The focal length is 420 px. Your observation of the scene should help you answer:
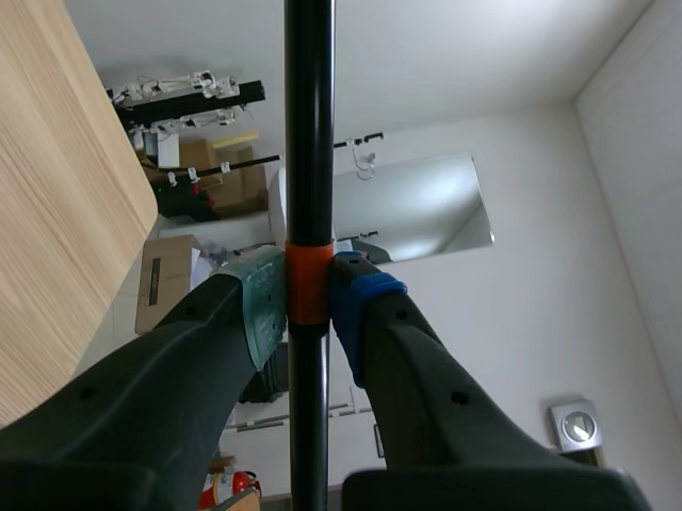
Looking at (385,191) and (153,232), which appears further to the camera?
(385,191)

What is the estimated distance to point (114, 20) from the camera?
1469 millimetres

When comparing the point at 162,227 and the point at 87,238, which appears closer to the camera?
the point at 87,238

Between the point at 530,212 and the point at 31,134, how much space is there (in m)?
2.475

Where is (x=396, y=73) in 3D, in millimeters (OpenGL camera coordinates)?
(241, 881, -2038)

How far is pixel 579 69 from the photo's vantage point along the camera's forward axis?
2215 mm

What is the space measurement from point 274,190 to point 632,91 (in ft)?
6.031

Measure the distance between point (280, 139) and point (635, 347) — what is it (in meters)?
2.303

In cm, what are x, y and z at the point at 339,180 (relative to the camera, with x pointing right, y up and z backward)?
(-5.3, 45.8, -262.9)

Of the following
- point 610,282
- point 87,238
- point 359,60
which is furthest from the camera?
point 610,282

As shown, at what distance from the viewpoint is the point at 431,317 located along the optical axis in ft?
7.904

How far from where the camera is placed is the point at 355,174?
103.18 inches

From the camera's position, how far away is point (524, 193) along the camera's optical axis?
247.2cm

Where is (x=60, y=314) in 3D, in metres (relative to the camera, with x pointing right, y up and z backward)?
(-0.278, -0.059, -0.398)

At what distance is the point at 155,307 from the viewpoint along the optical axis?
190.1cm

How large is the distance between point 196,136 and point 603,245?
93.31 inches

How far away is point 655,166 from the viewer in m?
1.946

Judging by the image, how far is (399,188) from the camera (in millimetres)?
2585

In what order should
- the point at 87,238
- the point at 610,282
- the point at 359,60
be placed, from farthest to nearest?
the point at 610,282 → the point at 359,60 → the point at 87,238

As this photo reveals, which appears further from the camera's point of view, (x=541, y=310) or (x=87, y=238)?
(x=541, y=310)

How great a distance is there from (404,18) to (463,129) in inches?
40.37

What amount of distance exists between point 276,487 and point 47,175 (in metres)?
2.308

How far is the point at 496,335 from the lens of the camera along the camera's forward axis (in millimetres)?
2350
